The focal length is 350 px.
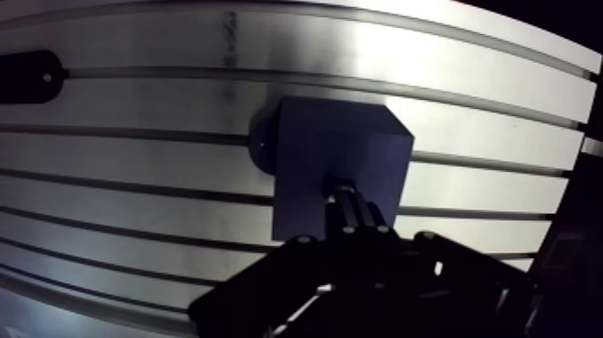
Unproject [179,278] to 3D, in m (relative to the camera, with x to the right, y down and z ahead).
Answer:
(-0.111, 0.107, 0.325)

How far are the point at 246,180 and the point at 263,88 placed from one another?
0.075 metres

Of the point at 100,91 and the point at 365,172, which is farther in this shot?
the point at 100,91

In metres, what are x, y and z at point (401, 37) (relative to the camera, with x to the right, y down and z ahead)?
(0.079, -0.095, 0.219)

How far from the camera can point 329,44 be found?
22.4 centimetres

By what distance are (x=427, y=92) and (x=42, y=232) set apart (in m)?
0.403

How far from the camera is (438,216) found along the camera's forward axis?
0.285 m

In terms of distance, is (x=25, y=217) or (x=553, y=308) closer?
(x=25, y=217)

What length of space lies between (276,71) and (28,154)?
0.253 metres

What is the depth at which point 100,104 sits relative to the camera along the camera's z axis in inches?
9.64

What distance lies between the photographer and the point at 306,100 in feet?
0.753

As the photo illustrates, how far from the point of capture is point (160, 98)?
0.798 ft

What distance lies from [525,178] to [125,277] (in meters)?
0.411

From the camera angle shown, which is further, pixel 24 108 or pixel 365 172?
pixel 24 108

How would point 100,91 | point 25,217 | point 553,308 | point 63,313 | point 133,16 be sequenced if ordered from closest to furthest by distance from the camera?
point 133,16 → point 100,91 → point 25,217 → point 63,313 → point 553,308

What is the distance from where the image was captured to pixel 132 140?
0.848 ft

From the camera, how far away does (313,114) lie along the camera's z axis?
201 millimetres

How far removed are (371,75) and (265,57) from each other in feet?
0.249

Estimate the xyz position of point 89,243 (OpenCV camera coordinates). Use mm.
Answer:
(-205, 73, 307)

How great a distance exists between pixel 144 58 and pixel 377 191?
187 mm

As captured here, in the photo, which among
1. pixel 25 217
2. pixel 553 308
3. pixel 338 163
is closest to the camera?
pixel 338 163

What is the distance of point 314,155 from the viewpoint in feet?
0.604

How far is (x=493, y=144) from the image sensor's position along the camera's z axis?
25.0cm
